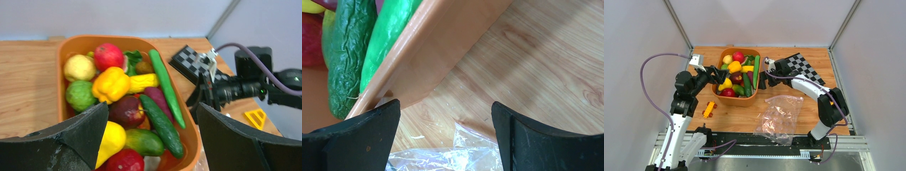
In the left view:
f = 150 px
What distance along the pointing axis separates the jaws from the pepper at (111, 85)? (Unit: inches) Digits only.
4.7
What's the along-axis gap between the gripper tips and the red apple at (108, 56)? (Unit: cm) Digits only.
18.1
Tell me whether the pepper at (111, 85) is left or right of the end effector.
left
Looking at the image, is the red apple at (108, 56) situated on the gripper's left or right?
left
